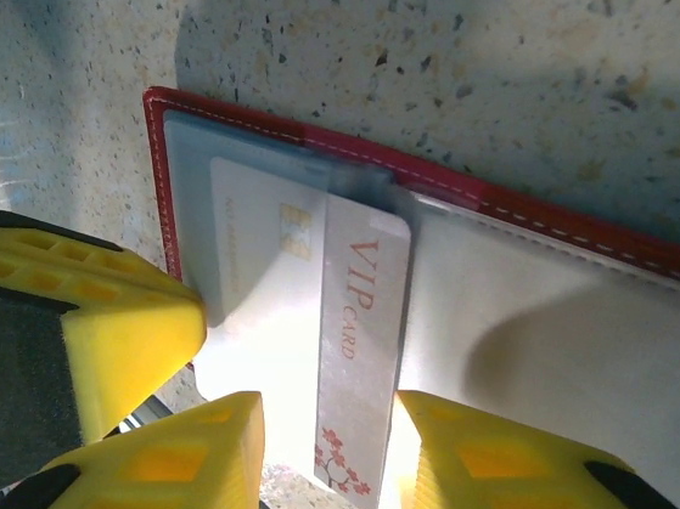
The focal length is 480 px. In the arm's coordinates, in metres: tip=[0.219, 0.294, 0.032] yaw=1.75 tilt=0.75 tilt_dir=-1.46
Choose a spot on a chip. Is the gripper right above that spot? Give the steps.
Chip: at (294, 232)
Where the gripper would land: (369, 380)
Offset right in the picture ≈ -0.019 m
Offset up in the picture ≈ 0.030 m
Picture right, in the arm's axes = (cos(yaw), sin(yaw)) = (cos(1.75), sin(1.75)) = (-0.178, 0.984)
Picture up, in the arm's axes = (-sin(yaw), cos(yaw)) = (-0.984, -0.178)
Move = offset right · picture right + offset up · picture up = -0.019 · (-0.178, 0.984) + 0.030 · (-0.984, -0.178) = (-0.026, -0.024) m
New position = tip + move = (0.219, 0.294) + (-0.026, -0.024) = (0.193, 0.270) m
Length of the move = √((-0.026)² + (-0.024)²) = 0.035 m
Lined up (within 0.02 m)? 0.035 ≥ 0.02, so no
